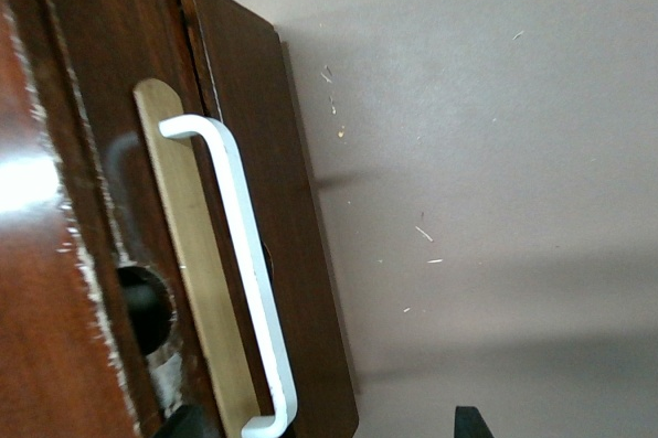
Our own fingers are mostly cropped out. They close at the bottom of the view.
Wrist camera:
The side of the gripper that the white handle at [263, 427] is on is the left.
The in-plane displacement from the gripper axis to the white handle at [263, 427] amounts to 3.6 cm left and 2.8 cm down.
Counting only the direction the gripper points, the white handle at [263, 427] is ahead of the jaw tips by 4.6 cm.
